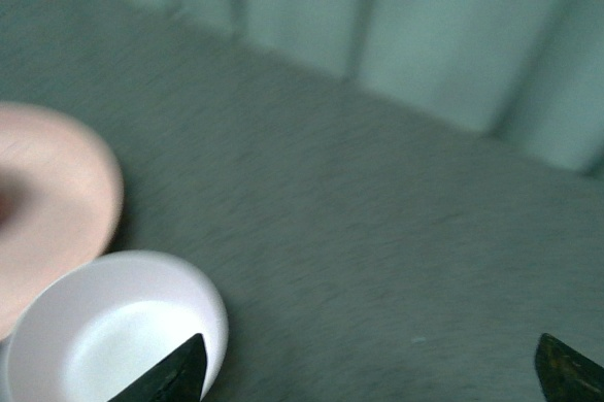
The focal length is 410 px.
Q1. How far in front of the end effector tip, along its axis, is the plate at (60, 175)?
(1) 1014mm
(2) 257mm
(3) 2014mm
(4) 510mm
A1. 2

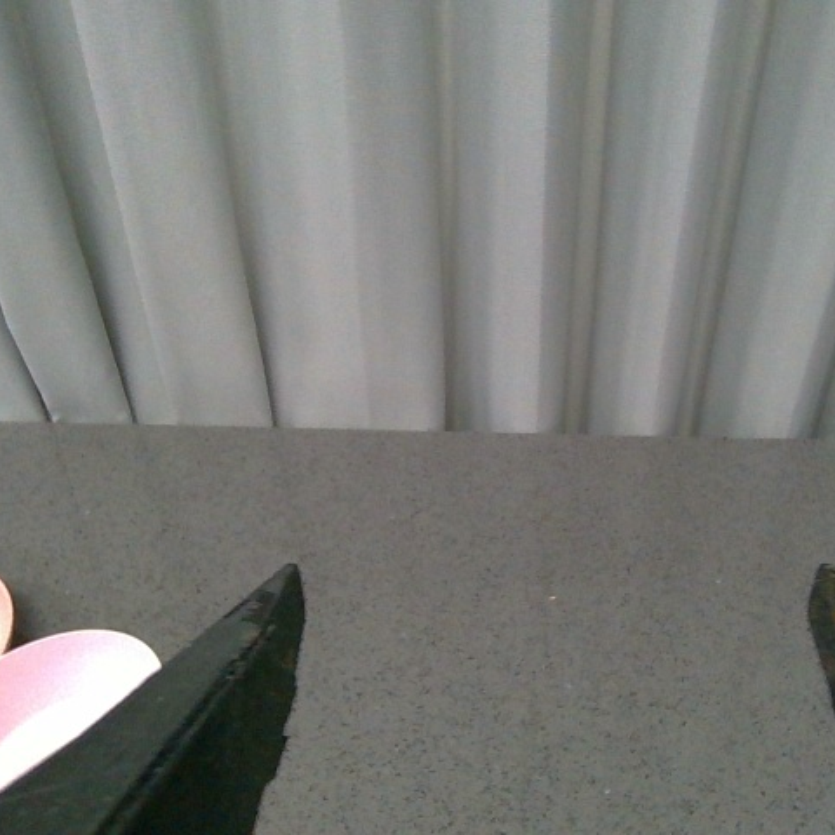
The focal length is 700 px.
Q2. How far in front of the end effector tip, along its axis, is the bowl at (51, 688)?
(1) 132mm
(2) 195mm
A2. 2

